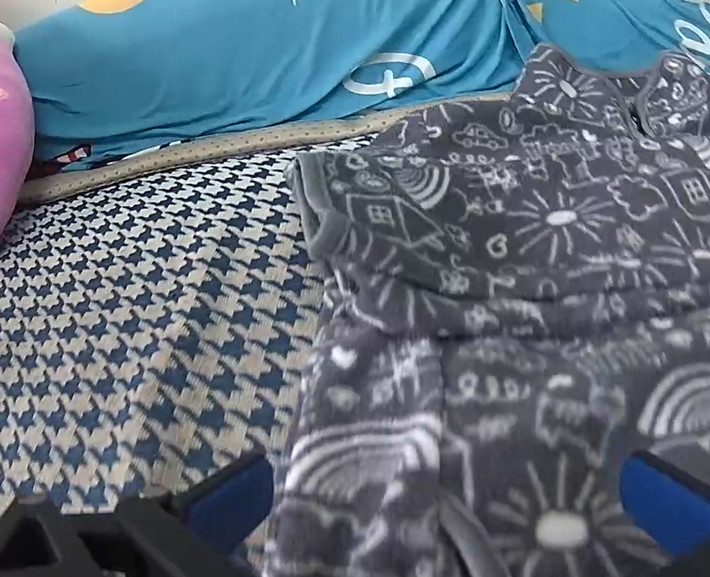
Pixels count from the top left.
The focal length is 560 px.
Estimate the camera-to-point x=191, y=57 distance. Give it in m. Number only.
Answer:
0.470
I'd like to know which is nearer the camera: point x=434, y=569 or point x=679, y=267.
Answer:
point x=434, y=569
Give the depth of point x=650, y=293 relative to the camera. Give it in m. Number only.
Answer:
0.218
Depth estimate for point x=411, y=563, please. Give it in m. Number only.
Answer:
0.140
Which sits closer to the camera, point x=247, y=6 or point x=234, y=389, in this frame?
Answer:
point x=234, y=389
